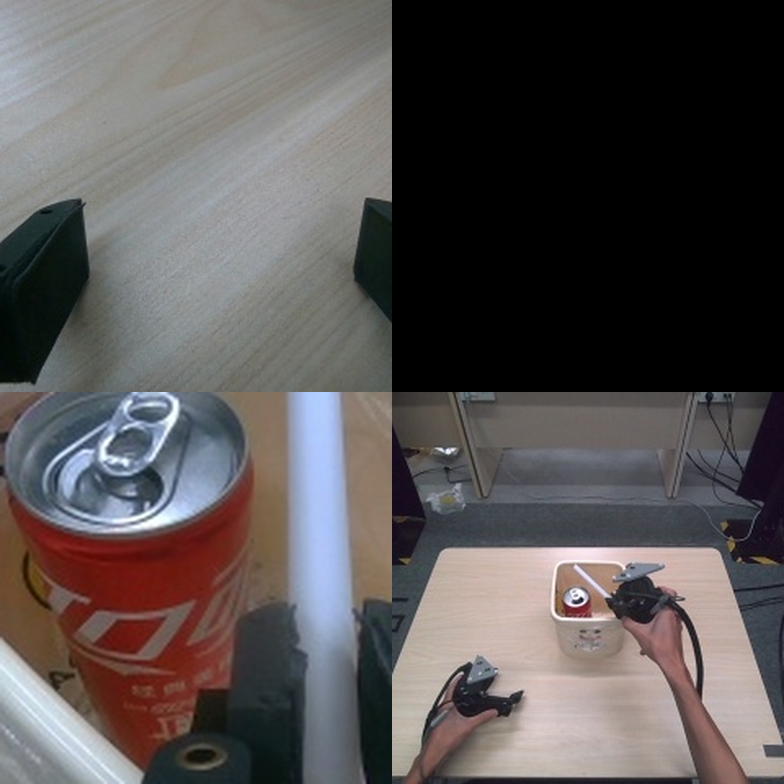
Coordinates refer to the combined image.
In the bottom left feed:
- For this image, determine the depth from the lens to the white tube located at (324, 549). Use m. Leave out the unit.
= 0.108
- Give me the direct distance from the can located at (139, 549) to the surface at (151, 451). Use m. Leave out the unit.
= 0.025
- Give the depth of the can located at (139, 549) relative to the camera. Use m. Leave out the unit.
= 0.133
